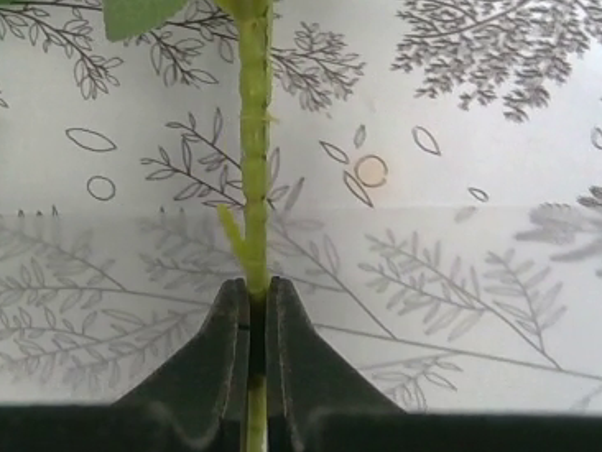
how far away is pixel x=328, y=179 from the camera in this shot
Measure in centimetres.
Roughly 14.9 centimeters.
From the camera, how far is pixel x=407, y=424 (centimetres)?
Roughly 3.4 centimeters.
Pixel x=430, y=341 is how far from the camera (centimetres)?
Roughly 16.2 centimeters.
